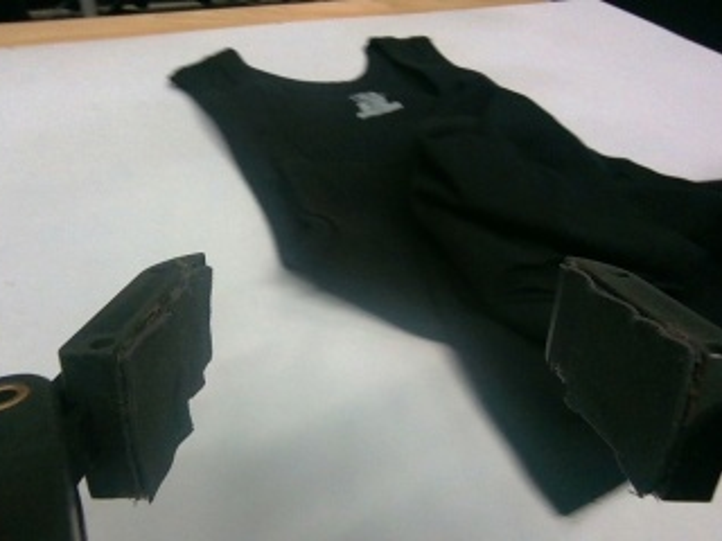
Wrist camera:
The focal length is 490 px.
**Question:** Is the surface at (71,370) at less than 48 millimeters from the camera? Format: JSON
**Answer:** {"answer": false}

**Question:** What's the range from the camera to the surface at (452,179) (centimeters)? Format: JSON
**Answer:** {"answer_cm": 21.6}

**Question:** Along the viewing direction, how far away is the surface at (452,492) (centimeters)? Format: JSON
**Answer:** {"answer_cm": 15.8}

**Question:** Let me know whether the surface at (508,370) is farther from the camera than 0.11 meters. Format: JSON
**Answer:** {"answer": true}

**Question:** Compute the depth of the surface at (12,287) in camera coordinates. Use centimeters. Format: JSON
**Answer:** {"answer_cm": 18.7}

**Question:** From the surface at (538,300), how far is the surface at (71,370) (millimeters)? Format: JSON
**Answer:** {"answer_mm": 175}

